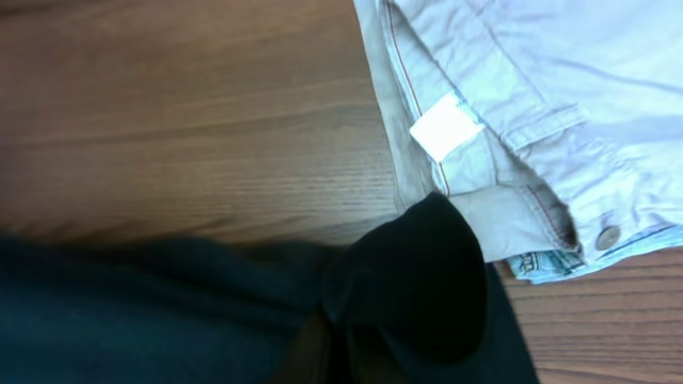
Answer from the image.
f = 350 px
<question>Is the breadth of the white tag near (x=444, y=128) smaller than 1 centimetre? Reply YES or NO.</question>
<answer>NO</answer>
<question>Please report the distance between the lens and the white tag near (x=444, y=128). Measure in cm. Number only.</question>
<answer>23.2</answer>
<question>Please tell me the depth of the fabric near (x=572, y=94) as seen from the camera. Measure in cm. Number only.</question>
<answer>20.7</answer>
